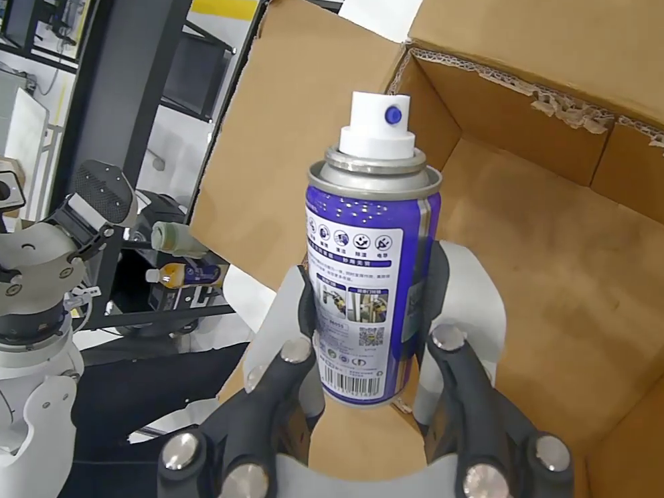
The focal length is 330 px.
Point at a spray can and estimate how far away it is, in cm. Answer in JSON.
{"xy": [371, 233], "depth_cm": 9.1}
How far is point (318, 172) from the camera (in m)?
0.097
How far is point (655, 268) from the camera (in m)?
0.280
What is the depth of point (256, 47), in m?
0.267
